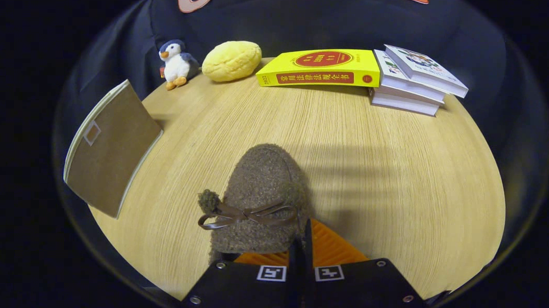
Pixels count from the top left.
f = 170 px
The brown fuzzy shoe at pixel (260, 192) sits fourteen centimetres from the camera.
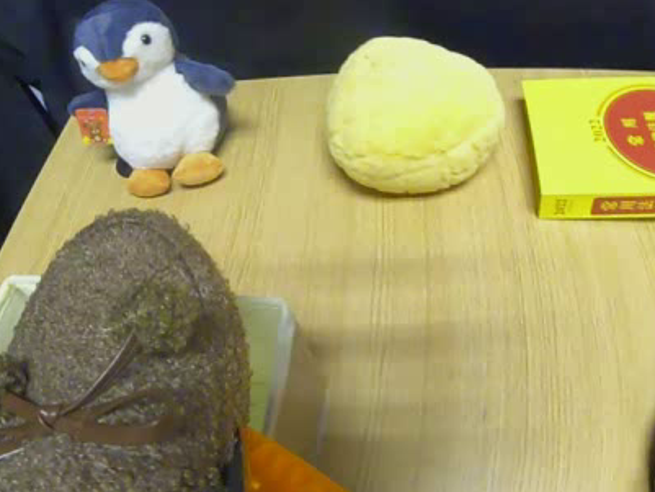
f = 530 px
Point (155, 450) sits eleven centimetres from the camera.
